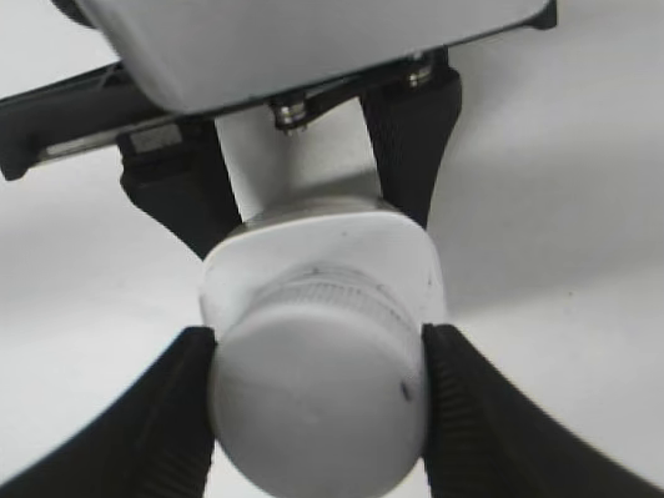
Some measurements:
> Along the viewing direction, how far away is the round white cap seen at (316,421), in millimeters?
~96mm
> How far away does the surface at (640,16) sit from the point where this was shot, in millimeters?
~204mm
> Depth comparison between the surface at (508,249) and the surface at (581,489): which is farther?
the surface at (508,249)
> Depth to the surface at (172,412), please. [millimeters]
~88mm
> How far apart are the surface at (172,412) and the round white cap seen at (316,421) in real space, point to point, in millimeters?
~22mm
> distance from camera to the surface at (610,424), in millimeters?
~233mm
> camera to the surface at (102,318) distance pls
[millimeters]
~254mm
